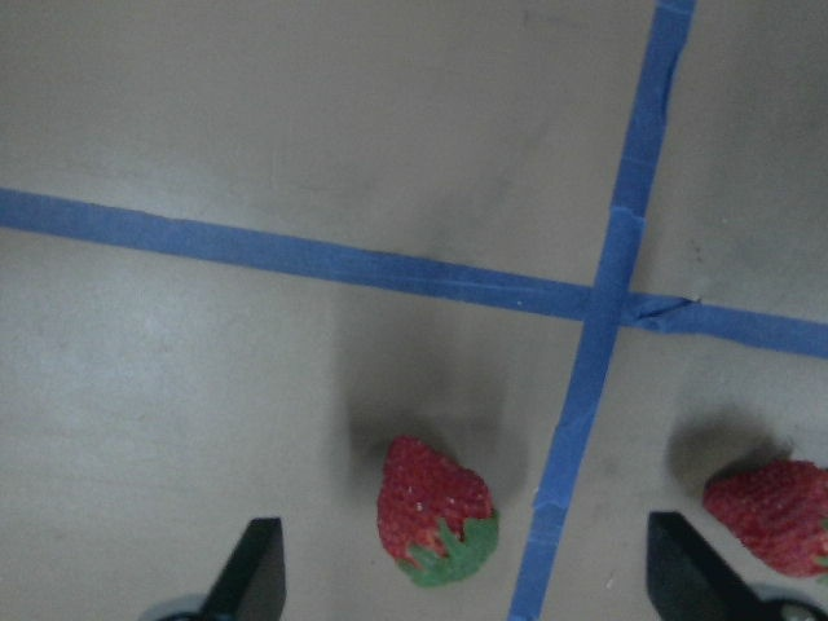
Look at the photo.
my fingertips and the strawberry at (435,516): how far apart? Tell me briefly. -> The strawberry at (435,516) sits 15 mm from the gripper's fingertips.
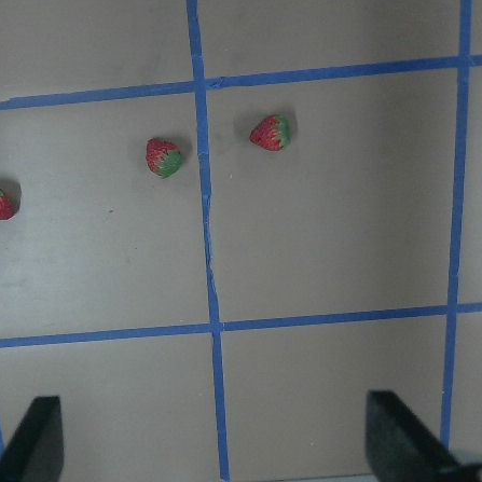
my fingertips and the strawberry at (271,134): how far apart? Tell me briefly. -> The strawberry at (271,134) sits 316 mm from the gripper's fingertips.
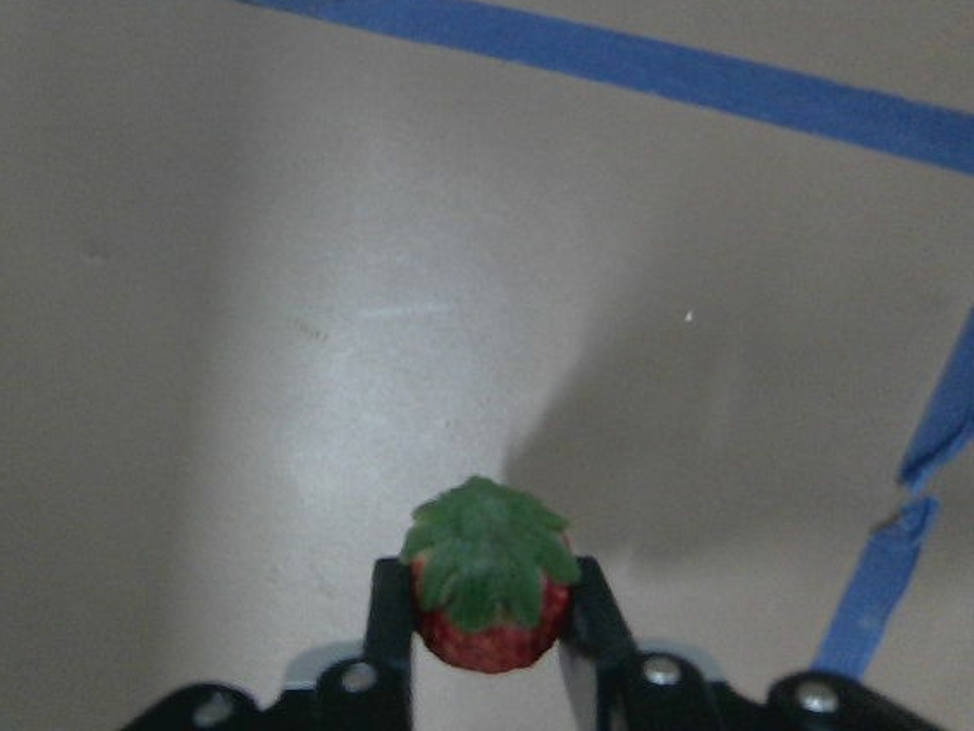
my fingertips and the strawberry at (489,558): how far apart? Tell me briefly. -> The strawberry at (489,558) sits 34 mm from the gripper's fingertips.
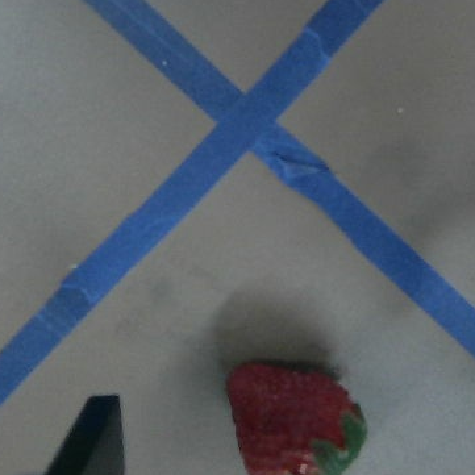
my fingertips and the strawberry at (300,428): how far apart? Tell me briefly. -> The strawberry at (300,428) sits 17 mm from the gripper's fingertips.
